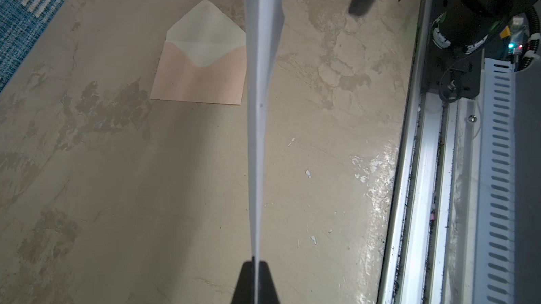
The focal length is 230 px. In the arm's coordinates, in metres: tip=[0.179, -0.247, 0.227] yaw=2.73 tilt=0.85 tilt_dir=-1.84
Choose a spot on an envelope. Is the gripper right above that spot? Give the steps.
Envelope: pixel (199, 77)
Where the gripper would land: (279, 251)
Offset right in the image ≈ -0.125 m
Offset up in the image ≈ 0.256 m
Image right, in the arm's axes = (cos(yaw), sin(yaw)) = (cos(2.73), sin(2.73)) = (-0.916, 0.400)
Image up, in the arm's axes = (-sin(yaw), cos(yaw)) = (-0.400, -0.916)
Move = offset right × image right + offset up × image up = -0.125 × (-0.916, 0.400) + 0.256 × (-0.400, -0.916) = (0.012, -0.284) m
New position = tip + move = (0.179, -0.247) + (0.012, -0.284) = (0.191, -0.531) m
Distance to move = √(0.012² + (-0.284)²) = 0.284 m
Lined up (within 0.02 m)? 0.284 ≥ 0.02, so no
